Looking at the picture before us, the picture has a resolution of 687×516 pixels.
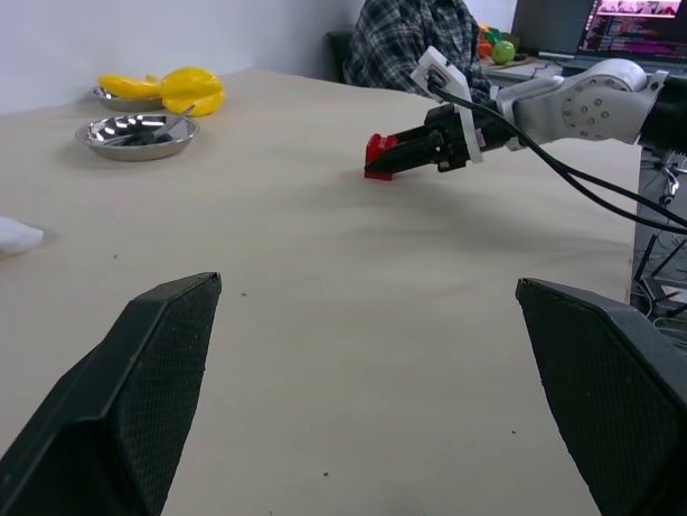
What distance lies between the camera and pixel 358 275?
32.8cm

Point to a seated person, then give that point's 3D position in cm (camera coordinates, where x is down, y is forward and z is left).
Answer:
(417, 39), at (-51.6, 104.3, -17.5)

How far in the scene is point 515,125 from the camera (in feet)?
1.352

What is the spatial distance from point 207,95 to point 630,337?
2.370ft

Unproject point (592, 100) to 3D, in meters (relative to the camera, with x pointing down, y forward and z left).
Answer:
(-0.135, 0.377, -0.213)

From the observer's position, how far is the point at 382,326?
279 mm

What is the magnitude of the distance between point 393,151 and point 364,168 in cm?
4.0

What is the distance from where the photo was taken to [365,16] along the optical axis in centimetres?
106.2

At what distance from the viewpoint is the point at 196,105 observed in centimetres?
67.9

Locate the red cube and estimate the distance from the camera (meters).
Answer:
[372, 150], 0.480 meters

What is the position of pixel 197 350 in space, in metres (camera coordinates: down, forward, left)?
(0.018, 0.087, 0.029)

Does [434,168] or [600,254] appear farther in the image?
[434,168]

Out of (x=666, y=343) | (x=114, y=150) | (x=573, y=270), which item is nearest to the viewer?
(x=666, y=343)

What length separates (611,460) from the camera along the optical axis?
0.069 metres

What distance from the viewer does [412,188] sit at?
471mm

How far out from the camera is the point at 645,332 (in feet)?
0.229

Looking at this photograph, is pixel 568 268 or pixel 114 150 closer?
pixel 568 268

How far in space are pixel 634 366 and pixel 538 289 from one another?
0.033 metres

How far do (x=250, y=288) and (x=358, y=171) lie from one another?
24.6 centimetres
